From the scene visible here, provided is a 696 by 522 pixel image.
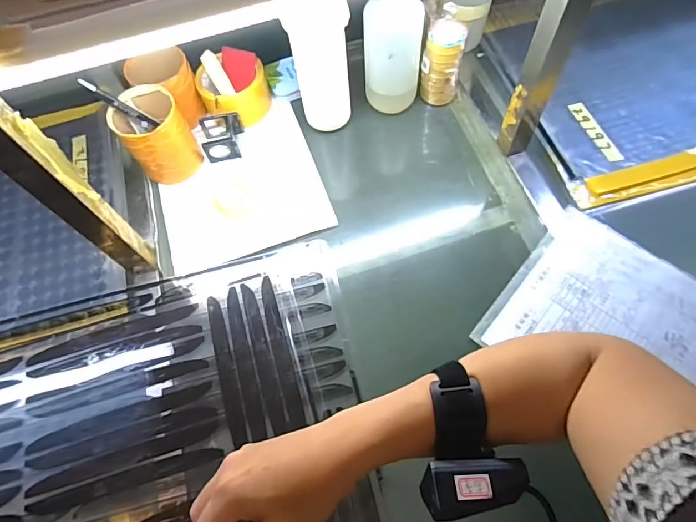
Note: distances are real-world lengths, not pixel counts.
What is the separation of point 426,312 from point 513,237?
0.499ft

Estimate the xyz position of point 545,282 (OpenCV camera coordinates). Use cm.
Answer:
(22.9, 2.5, 50.7)

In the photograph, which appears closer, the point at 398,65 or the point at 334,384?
the point at 334,384

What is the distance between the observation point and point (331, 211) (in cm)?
56.2

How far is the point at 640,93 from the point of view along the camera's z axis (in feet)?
2.029

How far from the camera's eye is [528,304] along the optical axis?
49.7 centimetres

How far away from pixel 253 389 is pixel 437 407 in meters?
0.234

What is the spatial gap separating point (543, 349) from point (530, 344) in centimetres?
1.1

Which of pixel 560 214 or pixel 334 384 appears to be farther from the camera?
pixel 560 214

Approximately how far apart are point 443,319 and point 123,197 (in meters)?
0.451

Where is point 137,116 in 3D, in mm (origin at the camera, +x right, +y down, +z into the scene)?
(-262, -180, 540)

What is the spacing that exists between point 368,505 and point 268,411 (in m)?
0.135

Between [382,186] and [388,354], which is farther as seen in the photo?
[382,186]

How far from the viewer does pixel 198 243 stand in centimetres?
55.7

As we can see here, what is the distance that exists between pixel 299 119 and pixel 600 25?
46.9 cm

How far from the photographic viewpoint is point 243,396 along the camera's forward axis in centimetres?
47.0

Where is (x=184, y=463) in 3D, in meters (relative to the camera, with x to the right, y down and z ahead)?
(-0.166, 0.206, 0.443)

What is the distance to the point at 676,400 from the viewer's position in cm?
27.9

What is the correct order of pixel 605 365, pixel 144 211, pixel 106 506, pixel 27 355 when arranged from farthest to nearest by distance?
1. pixel 144 211
2. pixel 27 355
3. pixel 106 506
4. pixel 605 365

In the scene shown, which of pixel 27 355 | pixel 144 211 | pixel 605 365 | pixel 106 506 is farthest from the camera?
pixel 144 211

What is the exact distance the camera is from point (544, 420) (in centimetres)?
31.7

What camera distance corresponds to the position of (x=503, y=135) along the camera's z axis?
0.573m

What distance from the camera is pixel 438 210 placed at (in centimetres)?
56.5
